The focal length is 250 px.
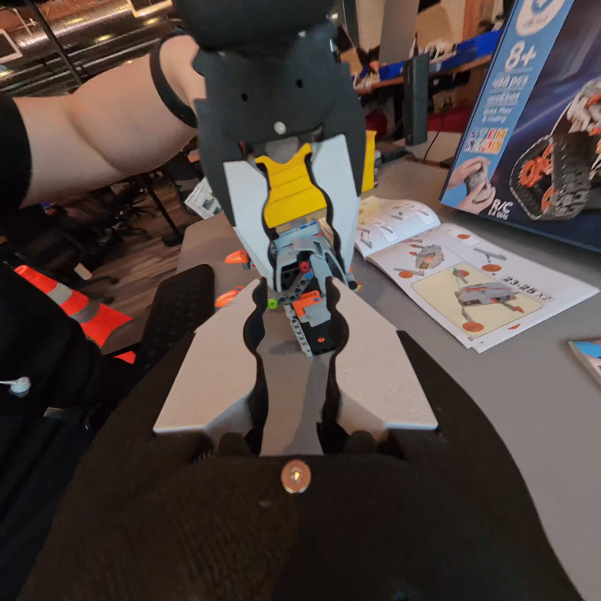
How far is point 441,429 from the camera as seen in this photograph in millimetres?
62

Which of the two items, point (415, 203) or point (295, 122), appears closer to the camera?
point (295, 122)

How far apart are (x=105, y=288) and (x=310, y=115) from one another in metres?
2.970

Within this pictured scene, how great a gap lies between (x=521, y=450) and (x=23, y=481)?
1.232ft

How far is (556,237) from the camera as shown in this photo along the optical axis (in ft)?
0.818

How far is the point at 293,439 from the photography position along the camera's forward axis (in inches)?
7.92

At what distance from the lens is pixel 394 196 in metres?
0.477

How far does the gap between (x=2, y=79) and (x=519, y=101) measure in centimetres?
750.1

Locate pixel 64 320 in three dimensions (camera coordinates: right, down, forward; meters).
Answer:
(-0.277, 0.024, 0.295)

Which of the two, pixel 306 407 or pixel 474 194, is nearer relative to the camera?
pixel 306 407

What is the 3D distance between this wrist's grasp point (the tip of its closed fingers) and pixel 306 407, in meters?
0.124

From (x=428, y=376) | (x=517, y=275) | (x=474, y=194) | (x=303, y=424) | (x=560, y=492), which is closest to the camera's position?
(x=428, y=376)

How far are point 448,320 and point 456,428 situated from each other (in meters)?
0.205

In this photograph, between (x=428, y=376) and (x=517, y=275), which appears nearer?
(x=428, y=376)

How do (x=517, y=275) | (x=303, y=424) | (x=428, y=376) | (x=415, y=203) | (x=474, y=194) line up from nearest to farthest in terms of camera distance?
1. (x=428, y=376)
2. (x=303, y=424)
3. (x=517, y=275)
4. (x=474, y=194)
5. (x=415, y=203)

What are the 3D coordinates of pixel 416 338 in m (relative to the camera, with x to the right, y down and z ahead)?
(0.109, 0.036, 0.236)

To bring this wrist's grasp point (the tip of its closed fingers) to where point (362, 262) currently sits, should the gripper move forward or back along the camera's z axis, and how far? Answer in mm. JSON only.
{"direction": "forward", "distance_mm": 198}

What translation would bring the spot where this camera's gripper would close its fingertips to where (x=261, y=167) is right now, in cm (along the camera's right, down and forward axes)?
(-2.6, -8.0, 2.3)

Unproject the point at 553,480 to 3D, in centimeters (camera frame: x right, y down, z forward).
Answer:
(14.3, 10.2, 14.3)

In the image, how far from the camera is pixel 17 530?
20.3 cm

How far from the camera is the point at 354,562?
0.131ft

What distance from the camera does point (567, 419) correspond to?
16.1cm

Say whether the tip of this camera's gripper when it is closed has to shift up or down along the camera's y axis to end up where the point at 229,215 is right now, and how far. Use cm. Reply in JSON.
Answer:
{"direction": "up", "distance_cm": 4.5}

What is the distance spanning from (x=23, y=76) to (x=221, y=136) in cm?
740.0

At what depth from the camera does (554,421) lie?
16.2 cm

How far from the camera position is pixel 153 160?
0.303m
